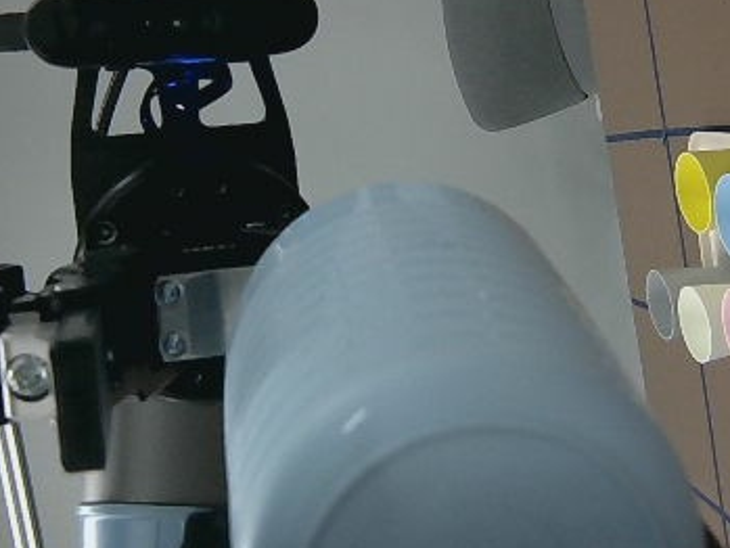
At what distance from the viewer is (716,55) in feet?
3.220

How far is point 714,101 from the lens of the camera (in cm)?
101.1

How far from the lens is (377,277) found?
0.140 meters

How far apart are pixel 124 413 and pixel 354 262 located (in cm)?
27.6

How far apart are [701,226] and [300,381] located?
0.849 m

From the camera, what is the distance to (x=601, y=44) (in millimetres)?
1337

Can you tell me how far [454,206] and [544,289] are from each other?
27mm

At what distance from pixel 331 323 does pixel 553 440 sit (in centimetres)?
3.5

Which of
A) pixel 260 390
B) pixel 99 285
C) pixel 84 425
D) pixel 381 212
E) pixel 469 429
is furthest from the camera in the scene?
pixel 99 285

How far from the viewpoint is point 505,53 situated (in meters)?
2.083

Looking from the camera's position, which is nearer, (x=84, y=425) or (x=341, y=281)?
(x=341, y=281)

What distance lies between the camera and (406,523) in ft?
0.381

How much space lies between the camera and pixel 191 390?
286mm

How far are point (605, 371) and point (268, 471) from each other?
0.146 ft

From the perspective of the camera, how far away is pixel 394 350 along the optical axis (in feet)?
0.393

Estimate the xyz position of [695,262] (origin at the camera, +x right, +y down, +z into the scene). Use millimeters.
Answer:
(392, -14, 1154)

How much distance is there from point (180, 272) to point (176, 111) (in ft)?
0.240

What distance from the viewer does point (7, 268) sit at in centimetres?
24.7

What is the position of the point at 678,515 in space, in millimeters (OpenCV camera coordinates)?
(38, 29, 121)

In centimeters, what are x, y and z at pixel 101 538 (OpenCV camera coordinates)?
(-10.8, 10.8, 40.9)

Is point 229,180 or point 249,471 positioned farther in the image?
point 229,180

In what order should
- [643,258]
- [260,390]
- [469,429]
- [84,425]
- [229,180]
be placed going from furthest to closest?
[643,258] → [229,180] → [84,425] → [260,390] → [469,429]

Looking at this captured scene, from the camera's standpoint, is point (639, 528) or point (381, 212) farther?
point (381, 212)
